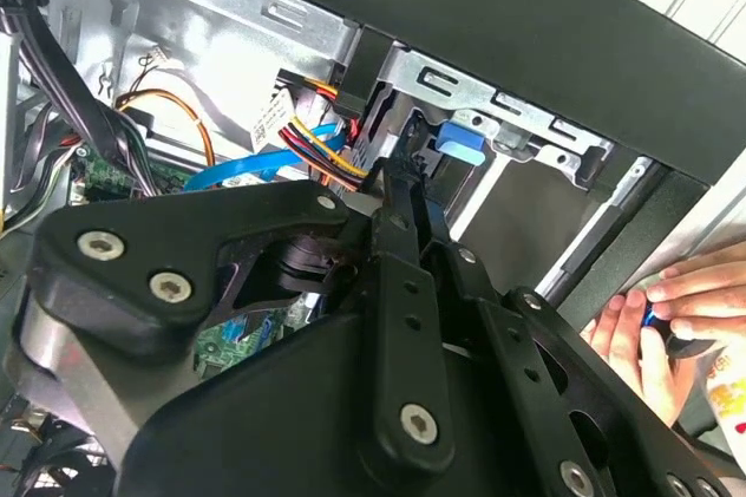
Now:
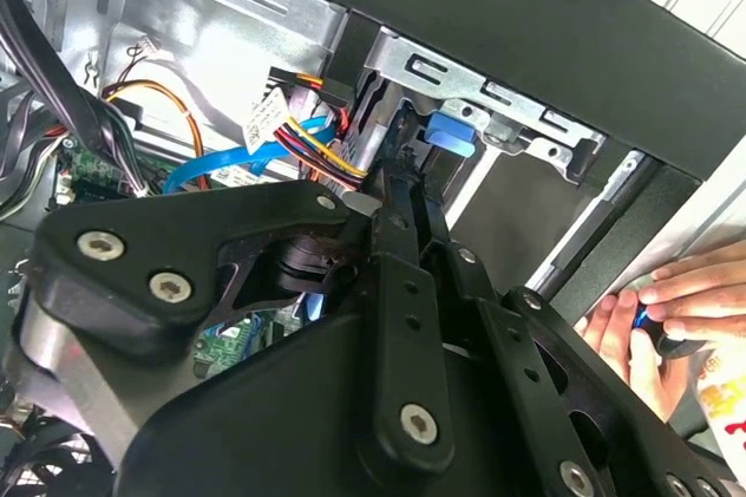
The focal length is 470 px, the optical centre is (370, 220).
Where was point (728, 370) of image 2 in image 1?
[738, 369]
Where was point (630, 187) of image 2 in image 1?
[639, 192]
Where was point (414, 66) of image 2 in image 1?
[426, 79]
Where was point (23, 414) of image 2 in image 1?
[39, 418]
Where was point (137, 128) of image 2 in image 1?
[149, 135]
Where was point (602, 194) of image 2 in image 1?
[611, 199]
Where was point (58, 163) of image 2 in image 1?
[72, 171]
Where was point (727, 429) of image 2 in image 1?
[737, 427]
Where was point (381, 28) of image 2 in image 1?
[394, 43]
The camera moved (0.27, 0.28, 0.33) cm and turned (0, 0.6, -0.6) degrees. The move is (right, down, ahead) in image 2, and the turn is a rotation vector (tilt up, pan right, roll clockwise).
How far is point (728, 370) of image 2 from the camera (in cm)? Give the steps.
Same point in image 1: (738, 369)
Lens distortion: small
Corrected for the turn = (738, 369) rotated by (0, -0.6, 0.6) degrees = (729, 372)
Shift in y = 372 - 370 = 2 px, too small to triangulate
Depth ≈ 58.2 cm
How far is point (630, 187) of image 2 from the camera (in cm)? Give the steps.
Same point in image 1: (639, 192)
Lens distortion: small
Corrected for the turn = (639, 192) rotated by (0, -0.6, 0.6) degrees = (633, 195)
Shift in y = 195 - 187 = 8 px, too small to triangulate
Depth ≈ 16.1 cm
